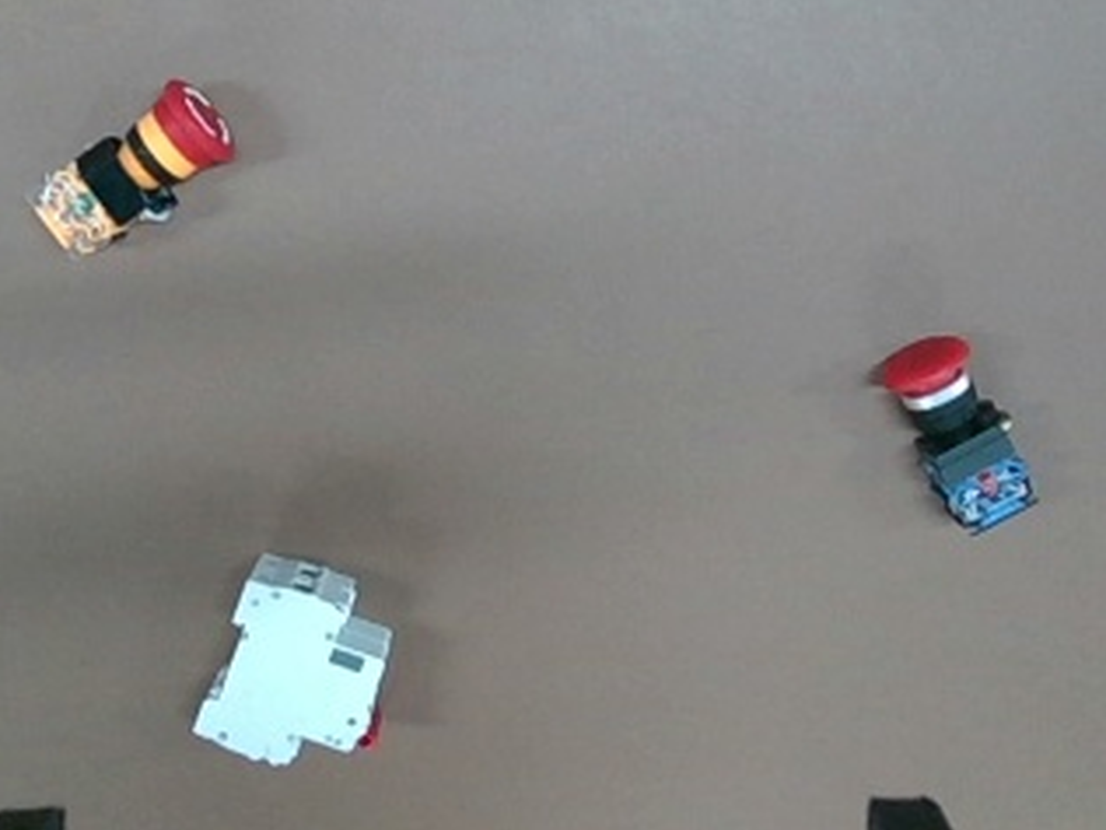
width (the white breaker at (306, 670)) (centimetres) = 6.0
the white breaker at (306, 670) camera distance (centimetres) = 56.3
